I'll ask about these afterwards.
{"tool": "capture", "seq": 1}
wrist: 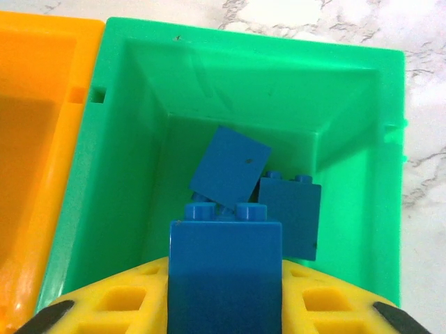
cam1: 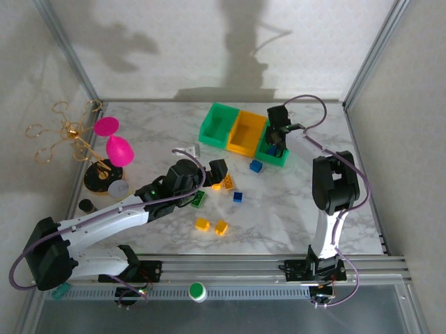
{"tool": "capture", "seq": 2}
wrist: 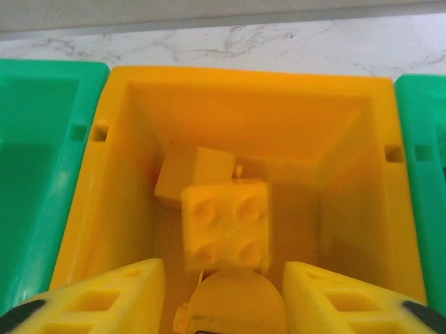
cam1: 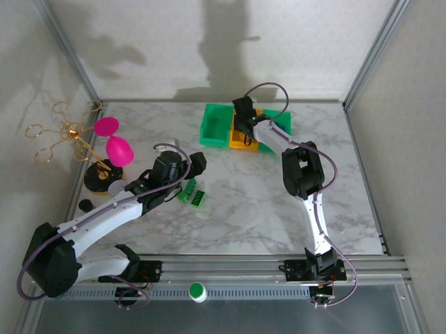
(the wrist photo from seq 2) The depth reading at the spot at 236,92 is 113 millimeters.
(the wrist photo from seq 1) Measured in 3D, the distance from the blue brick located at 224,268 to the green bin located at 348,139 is 87 millimeters.
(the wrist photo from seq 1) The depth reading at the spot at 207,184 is 142 millimeters.
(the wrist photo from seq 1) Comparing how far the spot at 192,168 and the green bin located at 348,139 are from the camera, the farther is the spot at 192,168.
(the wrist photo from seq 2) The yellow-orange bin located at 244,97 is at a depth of 116 millimeters.
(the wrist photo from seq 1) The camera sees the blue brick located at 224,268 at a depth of 74 millimeters.
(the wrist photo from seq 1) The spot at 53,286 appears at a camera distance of 92 millimeters.
